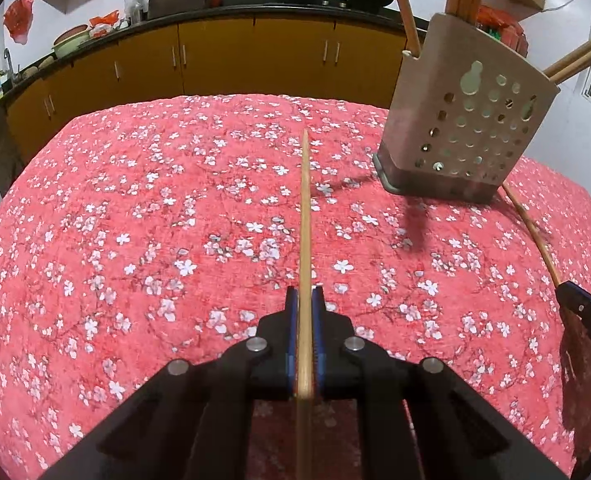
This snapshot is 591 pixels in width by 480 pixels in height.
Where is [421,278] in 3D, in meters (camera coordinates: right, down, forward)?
(0.079, 0.025, 0.143)

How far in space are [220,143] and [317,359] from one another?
20.5 cm

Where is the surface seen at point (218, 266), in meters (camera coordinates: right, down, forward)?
(-0.044, 0.015, 0.140)

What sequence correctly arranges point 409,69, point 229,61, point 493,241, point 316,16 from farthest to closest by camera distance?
point 229,61 → point 316,16 → point 493,241 → point 409,69

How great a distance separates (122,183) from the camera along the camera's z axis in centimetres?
17.9

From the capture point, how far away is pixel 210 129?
231mm

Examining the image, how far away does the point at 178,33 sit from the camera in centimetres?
82.7

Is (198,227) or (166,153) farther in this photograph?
(166,153)

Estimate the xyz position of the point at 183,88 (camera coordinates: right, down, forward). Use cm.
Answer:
(-60.0, -79.9, 107.7)

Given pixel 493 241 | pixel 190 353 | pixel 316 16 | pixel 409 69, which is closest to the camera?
pixel 190 353

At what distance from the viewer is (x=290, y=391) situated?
0.065 m

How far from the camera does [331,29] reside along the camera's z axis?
0.879 meters

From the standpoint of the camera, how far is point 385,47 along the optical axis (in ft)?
3.067

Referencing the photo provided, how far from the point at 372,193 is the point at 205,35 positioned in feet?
4.132

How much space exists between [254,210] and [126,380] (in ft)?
0.434

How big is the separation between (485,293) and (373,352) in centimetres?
12.4

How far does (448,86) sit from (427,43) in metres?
0.031

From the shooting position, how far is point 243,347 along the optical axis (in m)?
0.076

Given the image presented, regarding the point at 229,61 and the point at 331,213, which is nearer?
the point at 331,213

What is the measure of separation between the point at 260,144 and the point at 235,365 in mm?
196

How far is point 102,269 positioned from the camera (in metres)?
0.129

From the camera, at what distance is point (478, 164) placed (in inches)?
6.50

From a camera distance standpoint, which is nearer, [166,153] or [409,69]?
[409,69]
